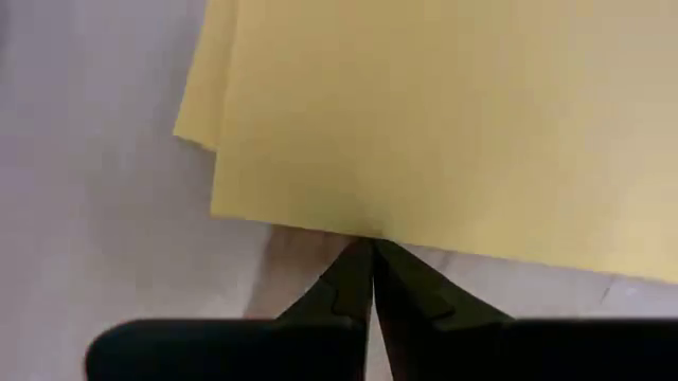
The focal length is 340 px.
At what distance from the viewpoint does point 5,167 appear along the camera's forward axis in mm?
92

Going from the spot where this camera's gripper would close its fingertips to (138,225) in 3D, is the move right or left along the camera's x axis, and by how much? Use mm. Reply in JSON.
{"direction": "left", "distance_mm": 70}

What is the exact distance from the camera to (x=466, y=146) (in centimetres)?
10.7

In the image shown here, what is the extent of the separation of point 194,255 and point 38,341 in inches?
2.18

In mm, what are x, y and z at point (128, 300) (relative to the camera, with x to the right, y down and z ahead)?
(-66, 33, 105)

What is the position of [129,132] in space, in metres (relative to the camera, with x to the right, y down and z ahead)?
(-0.059, -0.017, 0.095)

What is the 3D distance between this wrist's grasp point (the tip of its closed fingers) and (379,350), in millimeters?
35

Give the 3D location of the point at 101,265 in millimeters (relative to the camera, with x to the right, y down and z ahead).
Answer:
(-72, 21, 101)

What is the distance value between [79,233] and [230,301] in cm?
4.8

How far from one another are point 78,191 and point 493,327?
0.109 meters

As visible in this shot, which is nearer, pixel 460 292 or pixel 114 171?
pixel 460 292

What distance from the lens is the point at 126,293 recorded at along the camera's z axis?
4.11 inches

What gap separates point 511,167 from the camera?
0.353 ft

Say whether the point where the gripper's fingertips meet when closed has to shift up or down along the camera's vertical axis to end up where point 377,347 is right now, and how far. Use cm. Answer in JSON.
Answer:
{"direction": "down", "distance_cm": 3.3}

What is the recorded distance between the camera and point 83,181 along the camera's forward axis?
0.096 metres

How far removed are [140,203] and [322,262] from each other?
5.7cm

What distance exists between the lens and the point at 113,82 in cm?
9.2

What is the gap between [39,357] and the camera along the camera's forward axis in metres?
0.106

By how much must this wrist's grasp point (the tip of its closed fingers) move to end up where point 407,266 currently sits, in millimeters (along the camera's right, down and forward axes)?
(5, -2, -29)

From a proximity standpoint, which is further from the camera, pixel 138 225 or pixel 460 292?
pixel 138 225

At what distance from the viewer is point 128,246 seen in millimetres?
101

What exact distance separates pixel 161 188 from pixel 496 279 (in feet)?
0.369

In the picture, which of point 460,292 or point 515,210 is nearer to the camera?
point 460,292

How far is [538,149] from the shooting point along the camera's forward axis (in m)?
0.107
